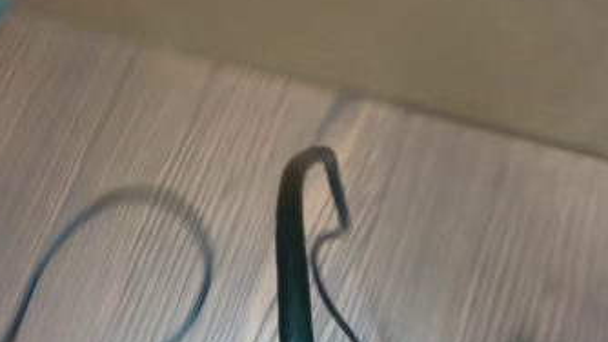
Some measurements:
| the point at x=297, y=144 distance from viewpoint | 536 millimetres |
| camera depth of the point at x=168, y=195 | 535 millimetres |
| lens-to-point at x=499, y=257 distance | 477 millimetres |
